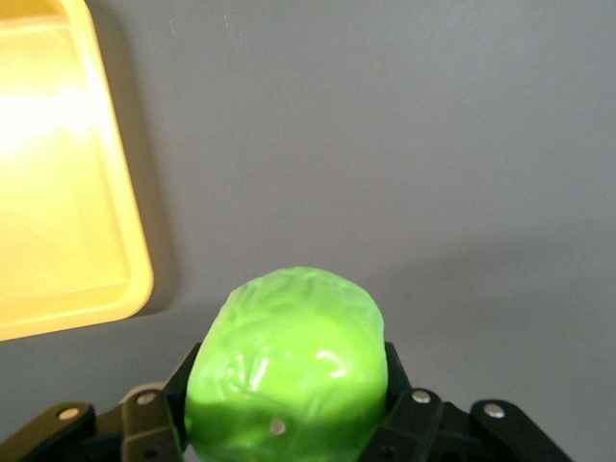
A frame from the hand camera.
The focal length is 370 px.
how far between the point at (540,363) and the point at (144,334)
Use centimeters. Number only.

38.7

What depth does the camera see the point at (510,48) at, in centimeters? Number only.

32.1

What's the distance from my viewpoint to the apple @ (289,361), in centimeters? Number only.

11.8

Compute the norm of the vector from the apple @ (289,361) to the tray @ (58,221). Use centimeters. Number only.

29.1

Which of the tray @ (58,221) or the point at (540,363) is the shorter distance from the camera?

tray @ (58,221)

